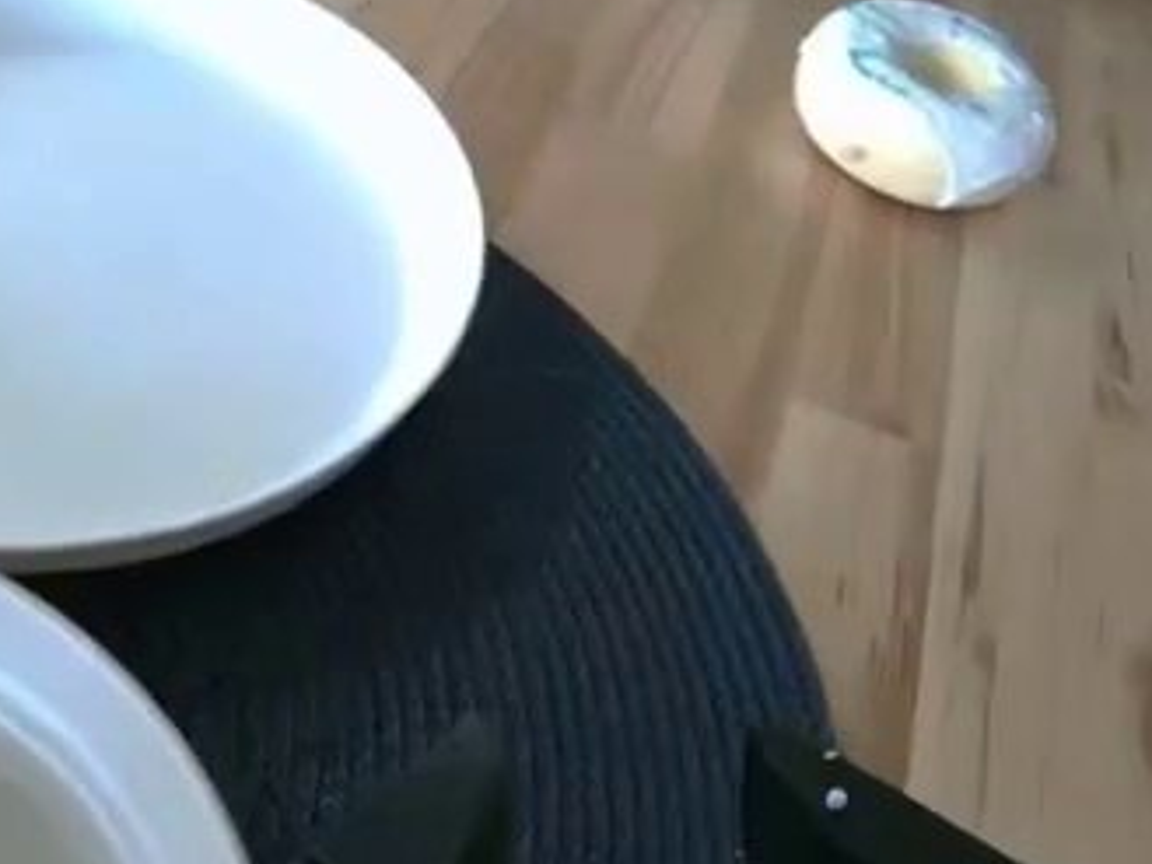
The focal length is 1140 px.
Tell me how wide the small donut at x=926, y=103 is. 8.2cm
Checking: how far is the small donut at x=926, y=103 from my camera right now? 33.7cm
